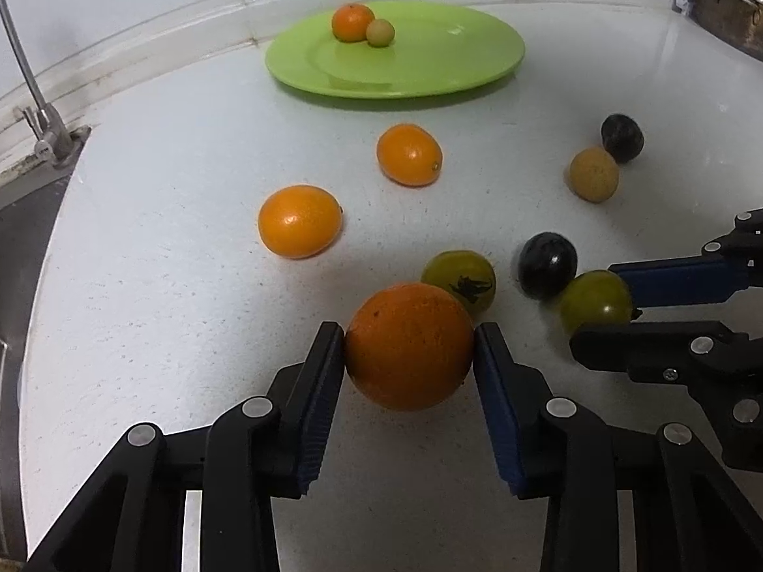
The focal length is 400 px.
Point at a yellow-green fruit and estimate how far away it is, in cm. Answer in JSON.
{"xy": [465, 275], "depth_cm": 14.3}
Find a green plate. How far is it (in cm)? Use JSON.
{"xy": [443, 48], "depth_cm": 32.7}
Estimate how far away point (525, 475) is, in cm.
6.4
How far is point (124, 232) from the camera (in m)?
0.20
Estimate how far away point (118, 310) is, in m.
0.16
